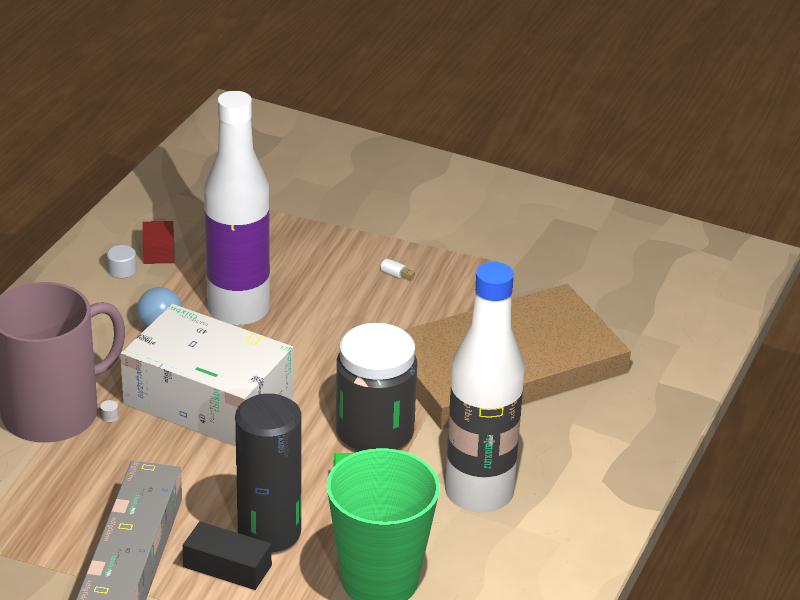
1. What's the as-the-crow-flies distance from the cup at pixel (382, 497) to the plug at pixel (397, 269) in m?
0.39 m
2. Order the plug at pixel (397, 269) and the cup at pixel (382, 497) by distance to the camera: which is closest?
the cup
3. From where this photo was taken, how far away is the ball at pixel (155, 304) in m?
1.92 m
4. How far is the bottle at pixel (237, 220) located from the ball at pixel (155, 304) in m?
0.11 m
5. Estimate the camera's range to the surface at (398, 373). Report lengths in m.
1.77 m
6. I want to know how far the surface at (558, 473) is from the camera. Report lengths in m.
1.80 m
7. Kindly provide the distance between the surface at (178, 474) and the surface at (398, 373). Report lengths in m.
0.21 m
